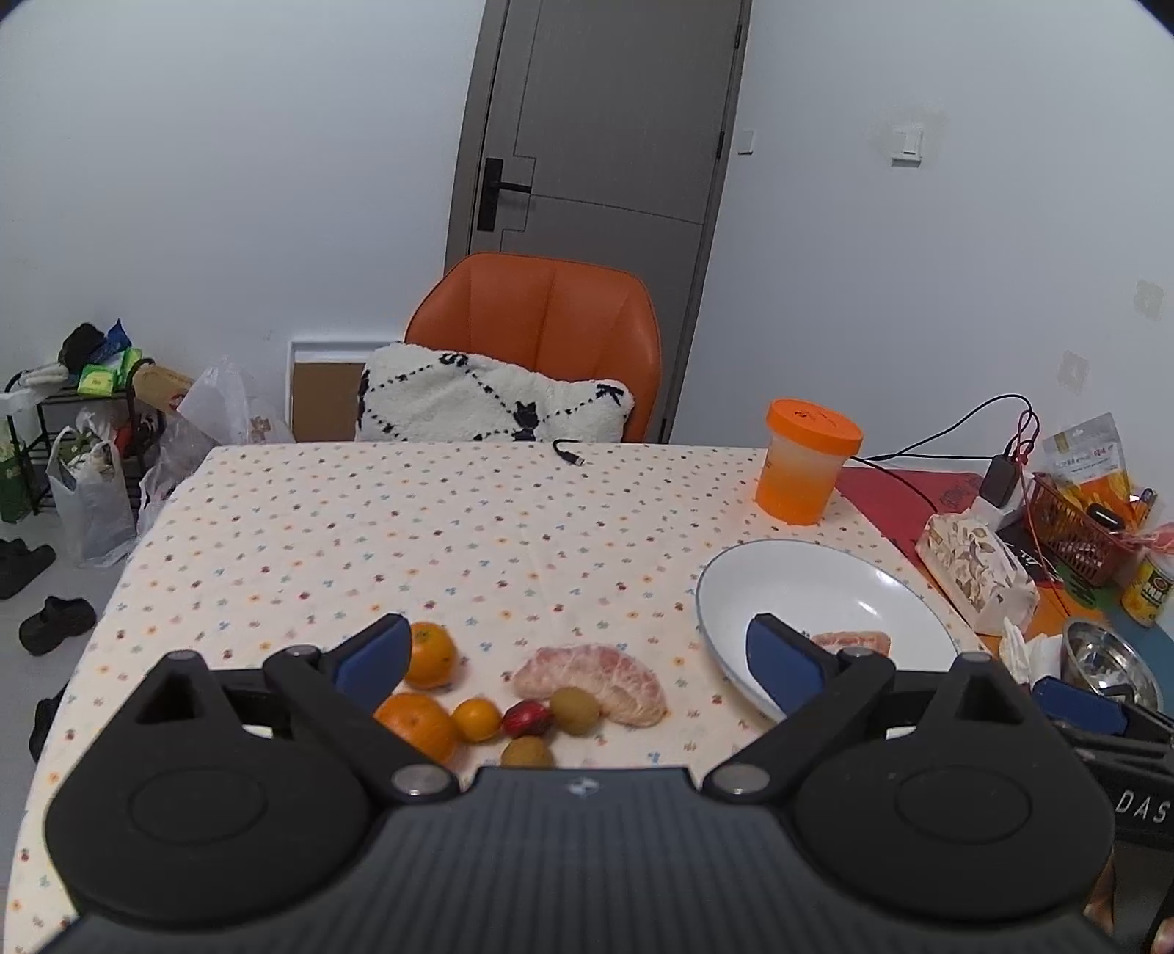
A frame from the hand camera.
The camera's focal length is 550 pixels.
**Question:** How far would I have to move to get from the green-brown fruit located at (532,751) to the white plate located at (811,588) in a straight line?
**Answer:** 10.5 inches.

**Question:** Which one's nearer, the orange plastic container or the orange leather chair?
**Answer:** The orange plastic container.

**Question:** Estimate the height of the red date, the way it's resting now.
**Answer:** 0.9 inches.

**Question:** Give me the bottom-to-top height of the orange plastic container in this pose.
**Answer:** 4.1 inches.

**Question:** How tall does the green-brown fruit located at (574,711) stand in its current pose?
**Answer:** 0.8 inches.

